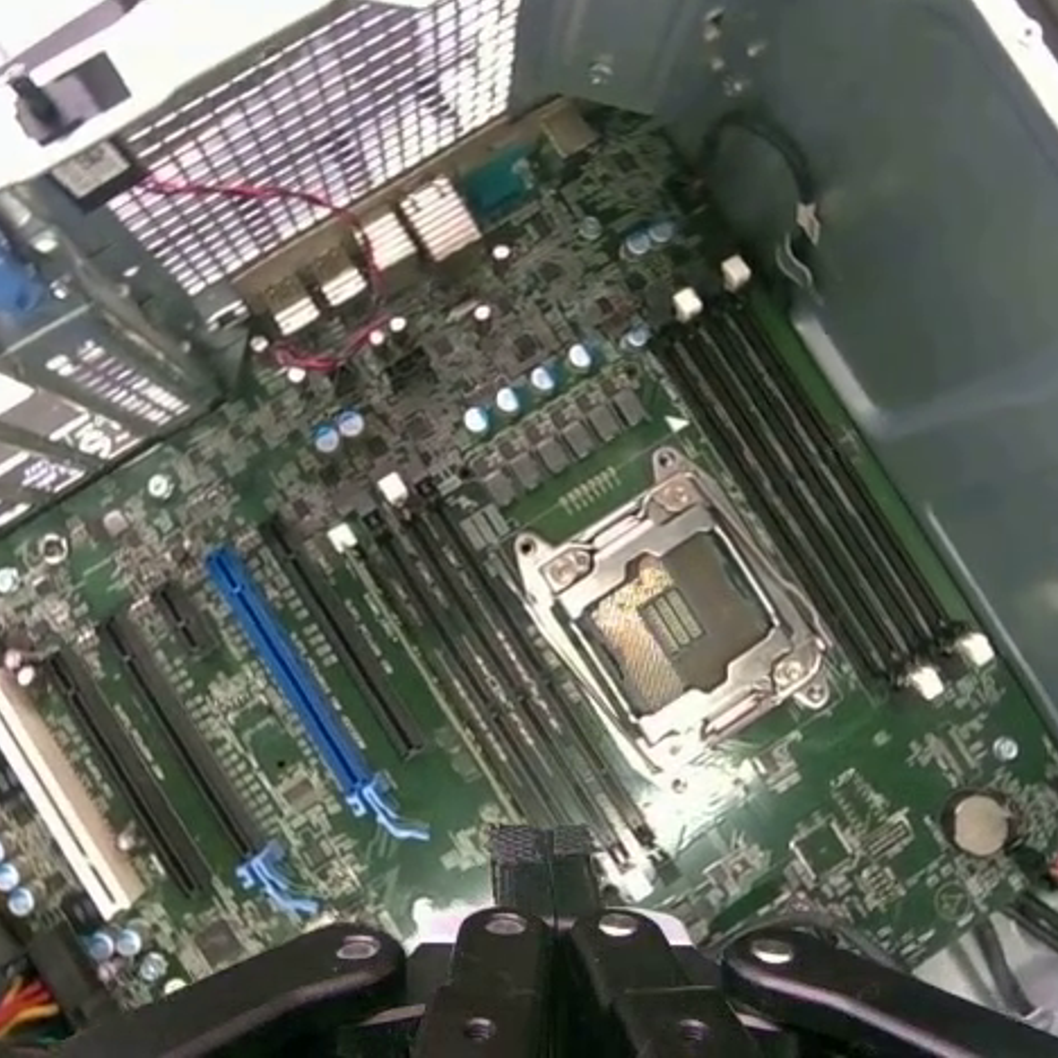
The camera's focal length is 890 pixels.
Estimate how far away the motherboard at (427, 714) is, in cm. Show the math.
Actual size ≈ 30.6 cm
Edge pixels: (80, 928), (864, 446)
Apparent size = √((864 - 80)² + (928 - 446)²) = 920 px
Distance = focal length × actual size / apparent size = 890 × 30.6 / 920 = 29.6 cm
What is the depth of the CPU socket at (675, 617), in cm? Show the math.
Actual size ≈ 8.3 cm
Edge pixels: (612, 513), (741, 726)
Apparent size = √((741 - 612)² + (726 - 513)²) = 249 px
Distance = focal length × actual size / apparent size = 890 × 8.3 / 249 = 29.7 cm
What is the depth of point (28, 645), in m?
0.29
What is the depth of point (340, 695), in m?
0.30
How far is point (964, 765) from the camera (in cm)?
30.4
